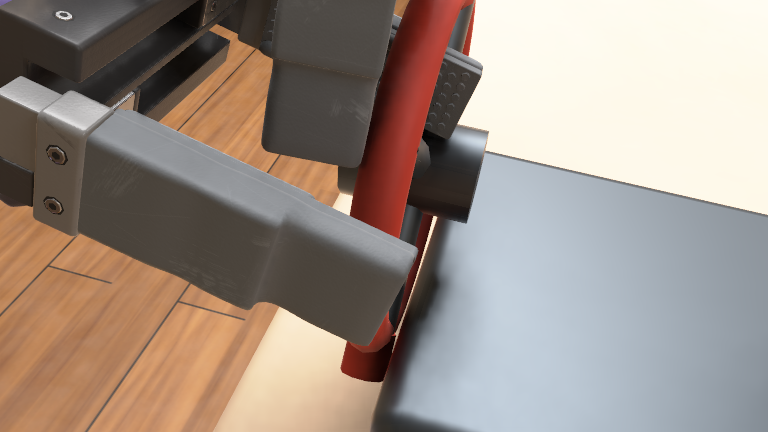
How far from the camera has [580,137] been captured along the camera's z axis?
54.8 cm

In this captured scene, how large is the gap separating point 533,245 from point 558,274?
0.019 metres

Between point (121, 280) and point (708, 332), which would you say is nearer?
point (708, 332)

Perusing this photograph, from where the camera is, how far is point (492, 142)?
0.530 m

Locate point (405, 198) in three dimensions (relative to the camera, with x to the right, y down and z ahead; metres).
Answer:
(0.006, -0.005, 0.203)

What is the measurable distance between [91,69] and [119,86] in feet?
0.074

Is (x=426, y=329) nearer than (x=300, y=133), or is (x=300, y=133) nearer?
(x=300, y=133)

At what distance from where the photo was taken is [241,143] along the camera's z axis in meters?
1.794

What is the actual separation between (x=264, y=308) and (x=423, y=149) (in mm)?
1187

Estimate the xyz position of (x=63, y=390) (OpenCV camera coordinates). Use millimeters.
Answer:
(-538, 293, 1180)

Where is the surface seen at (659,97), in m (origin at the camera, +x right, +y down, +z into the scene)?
(0.241, -0.104, 0.614)

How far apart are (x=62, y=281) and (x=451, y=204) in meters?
1.297

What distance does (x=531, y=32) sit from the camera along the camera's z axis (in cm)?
69.4

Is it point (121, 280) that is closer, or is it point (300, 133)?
point (300, 133)

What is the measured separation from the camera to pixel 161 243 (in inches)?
6.25

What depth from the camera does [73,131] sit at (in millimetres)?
145

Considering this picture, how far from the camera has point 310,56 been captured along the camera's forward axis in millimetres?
180

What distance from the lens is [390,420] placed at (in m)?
0.228

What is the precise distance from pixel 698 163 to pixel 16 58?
0.497m

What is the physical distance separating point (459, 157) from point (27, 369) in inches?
46.59

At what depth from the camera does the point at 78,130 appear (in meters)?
0.145

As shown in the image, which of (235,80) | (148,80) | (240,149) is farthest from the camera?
(235,80)

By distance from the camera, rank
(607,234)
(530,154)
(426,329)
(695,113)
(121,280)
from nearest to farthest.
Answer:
(426,329) < (607,234) < (530,154) < (695,113) < (121,280)
